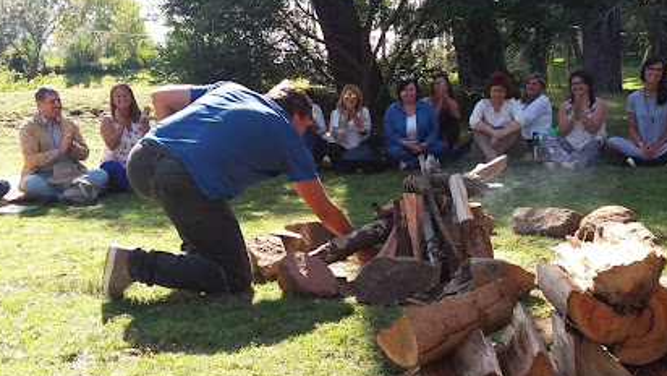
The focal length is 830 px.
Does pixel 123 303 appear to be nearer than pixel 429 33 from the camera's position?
Yes

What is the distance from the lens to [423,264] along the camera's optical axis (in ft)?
15.5

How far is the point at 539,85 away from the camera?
33.1 ft

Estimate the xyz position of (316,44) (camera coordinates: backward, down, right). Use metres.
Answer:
(-13.04, -2.25, -0.27)

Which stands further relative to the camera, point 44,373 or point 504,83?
point 504,83

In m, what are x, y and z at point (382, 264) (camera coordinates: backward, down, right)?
(-4.70, 0.44, 0.28)

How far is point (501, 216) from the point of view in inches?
272

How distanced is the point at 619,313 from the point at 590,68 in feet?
55.4

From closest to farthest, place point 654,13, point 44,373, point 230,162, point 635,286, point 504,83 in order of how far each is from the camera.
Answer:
1. point 635,286
2. point 44,373
3. point 230,162
4. point 504,83
5. point 654,13

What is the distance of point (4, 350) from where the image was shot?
4.01 meters

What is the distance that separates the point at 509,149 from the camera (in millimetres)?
9871

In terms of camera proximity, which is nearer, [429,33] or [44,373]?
[44,373]

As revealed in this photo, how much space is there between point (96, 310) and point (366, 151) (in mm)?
5635

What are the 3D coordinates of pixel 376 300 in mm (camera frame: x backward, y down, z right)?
(-4622, 628, 239)

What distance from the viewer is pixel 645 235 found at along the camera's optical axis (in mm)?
4188

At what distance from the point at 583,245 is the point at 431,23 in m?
9.23

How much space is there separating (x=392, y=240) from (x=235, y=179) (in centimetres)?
109

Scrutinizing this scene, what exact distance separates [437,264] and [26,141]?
5607mm

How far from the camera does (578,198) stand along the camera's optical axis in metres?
7.55

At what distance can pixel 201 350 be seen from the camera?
3.94 meters

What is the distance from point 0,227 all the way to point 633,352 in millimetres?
6065

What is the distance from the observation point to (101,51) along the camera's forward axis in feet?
114

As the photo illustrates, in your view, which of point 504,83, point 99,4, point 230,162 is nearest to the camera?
point 230,162
